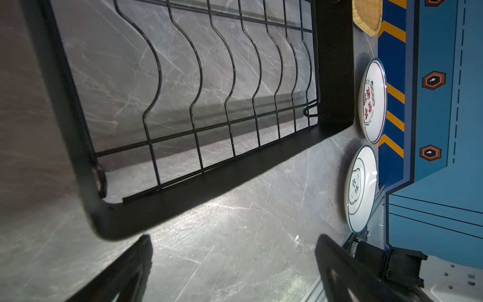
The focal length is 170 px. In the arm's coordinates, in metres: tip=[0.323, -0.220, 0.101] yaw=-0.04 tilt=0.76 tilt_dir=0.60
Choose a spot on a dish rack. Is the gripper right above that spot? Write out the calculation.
Dish rack: pixel (336, 52)
Spot straight below the gripper: (182, 201)
Gap right in the picture ≈ 0.194 m
Gap up in the picture ≈ 0.164 m
Picture right, in the arm's axes = (cos(yaw), sin(yaw)) = (cos(-0.04), sin(-0.04)) = (0.999, -0.040)
Picture up, in the arm's axes = (-sin(yaw), cos(yaw)) = (0.040, 0.999)
Move = gap right × picture right + gap up × picture up = 0.194 × (0.999, -0.040) + 0.164 × (0.040, 0.999) = (0.200, 0.156) m
New position = tip + move = (0.323, -0.220) + (0.200, 0.156) = (0.523, -0.064) m
Distance to move = √(0.200² + 0.156²) = 0.254 m
Lined up (within 0.02 m)? 0.254 ≥ 0.02, so no
